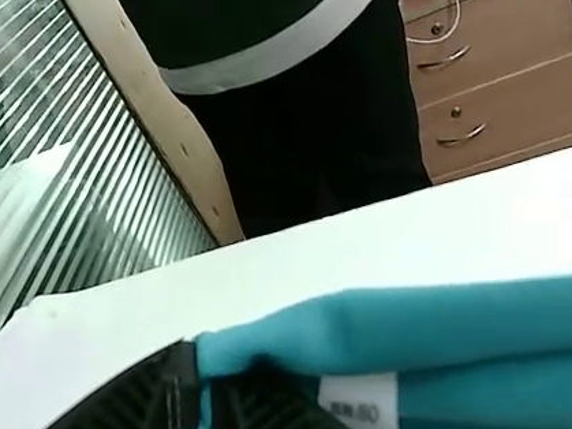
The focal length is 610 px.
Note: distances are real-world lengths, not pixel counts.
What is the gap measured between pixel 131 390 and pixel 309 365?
34 mm

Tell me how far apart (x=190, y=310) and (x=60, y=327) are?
0.562 feet

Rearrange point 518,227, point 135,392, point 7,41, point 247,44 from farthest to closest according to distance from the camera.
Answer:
point 7,41
point 247,44
point 518,227
point 135,392

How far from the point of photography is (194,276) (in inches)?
25.40

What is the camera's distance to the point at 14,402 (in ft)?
1.941

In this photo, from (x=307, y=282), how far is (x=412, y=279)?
0.097 meters

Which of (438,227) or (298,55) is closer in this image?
(438,227)

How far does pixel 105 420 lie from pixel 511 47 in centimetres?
164.4

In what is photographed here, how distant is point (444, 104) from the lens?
1.677 metres

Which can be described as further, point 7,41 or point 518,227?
point 7,41

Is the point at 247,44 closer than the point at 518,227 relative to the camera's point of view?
No

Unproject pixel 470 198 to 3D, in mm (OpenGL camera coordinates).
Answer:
(167, 13, -581)

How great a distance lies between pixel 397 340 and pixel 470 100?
64.59 inches

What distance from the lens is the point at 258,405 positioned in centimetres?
10.6

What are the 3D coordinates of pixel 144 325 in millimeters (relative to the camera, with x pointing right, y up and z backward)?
(-144, -113, -611)

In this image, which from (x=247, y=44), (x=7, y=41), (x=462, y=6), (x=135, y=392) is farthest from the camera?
(x=462, y=6)

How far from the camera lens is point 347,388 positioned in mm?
120

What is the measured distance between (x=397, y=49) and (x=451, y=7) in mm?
680

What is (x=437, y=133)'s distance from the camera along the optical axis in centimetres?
172.5

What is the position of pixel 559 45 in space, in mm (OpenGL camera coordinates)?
(648, 399, -1573)

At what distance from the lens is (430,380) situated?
0.404 ft

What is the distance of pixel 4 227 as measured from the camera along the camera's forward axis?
3.288 feet

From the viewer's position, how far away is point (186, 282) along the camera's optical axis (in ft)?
2.104
